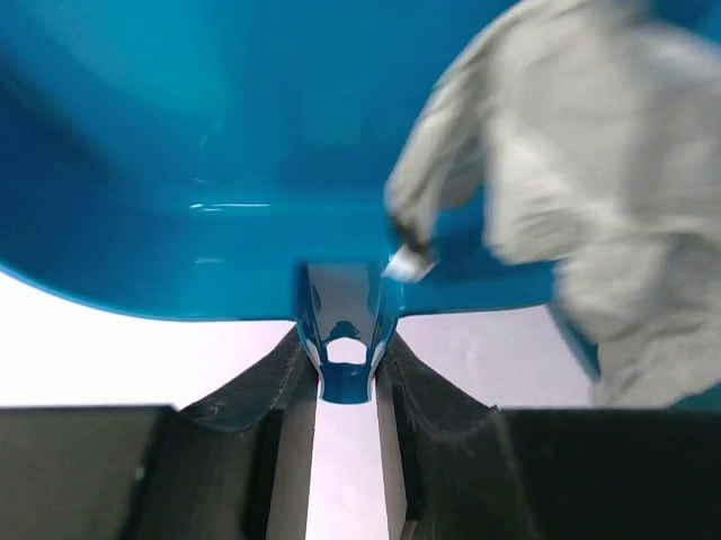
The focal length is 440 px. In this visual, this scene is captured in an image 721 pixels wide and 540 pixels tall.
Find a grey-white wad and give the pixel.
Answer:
(562, 190)

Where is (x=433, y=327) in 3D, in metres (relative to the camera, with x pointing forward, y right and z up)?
(0.326, 0.060, -0.040)

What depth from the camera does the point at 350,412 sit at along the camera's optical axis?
292 mm

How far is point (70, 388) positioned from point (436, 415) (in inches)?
10.11

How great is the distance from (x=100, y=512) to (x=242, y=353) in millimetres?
261

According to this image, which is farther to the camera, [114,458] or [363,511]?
[363,511]

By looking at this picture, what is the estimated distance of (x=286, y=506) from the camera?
0.221 feet

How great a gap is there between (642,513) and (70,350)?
0.967 ft

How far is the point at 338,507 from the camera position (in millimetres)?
275

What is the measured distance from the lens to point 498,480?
0.102 ft

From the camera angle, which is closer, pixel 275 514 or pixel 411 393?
pixel 275 514

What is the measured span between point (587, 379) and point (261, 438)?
37.7 cm

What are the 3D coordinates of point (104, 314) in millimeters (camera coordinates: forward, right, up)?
(266, -150, -24)

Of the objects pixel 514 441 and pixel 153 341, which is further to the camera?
pixel 153 341

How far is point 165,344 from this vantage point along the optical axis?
0.272 metres

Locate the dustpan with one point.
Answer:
(227, 136)

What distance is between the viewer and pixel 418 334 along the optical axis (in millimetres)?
321

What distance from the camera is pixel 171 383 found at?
26.7 centimetres

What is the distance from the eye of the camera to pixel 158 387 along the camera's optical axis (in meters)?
0.264
